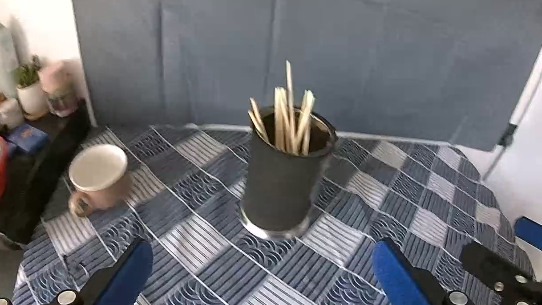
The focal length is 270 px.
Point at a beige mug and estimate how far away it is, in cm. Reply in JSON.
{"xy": [105, 160], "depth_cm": 40.2}
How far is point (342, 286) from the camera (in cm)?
35.3
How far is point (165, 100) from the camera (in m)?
0.531
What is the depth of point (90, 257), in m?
0.331
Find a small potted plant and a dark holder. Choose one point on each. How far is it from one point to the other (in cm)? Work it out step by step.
Small potted plant: at (33, 99), depth ≈ 41.3 cm
Dark holder: at (280, 181), depth ≈ 32.9 cm
Difference across the image ≈ 51.9 cm
Depth difference = 41.3 - 32.9 = 8.4 cm
Total distance = √(difference across the image² + depth difference²) = √(51.9² + 8.4²) = 52.6 cm
